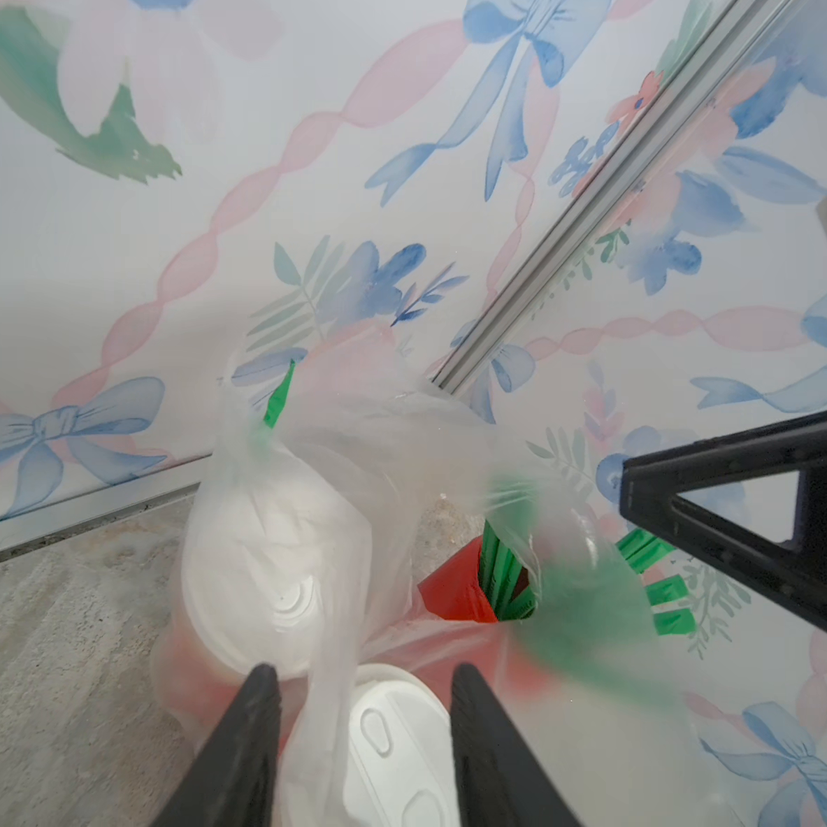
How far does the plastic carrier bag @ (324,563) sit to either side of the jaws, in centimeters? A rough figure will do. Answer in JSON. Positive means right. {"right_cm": -2}
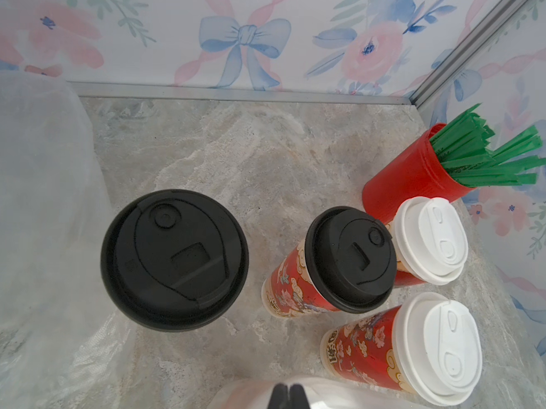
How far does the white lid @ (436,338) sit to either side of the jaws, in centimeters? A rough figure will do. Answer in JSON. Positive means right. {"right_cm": 12}
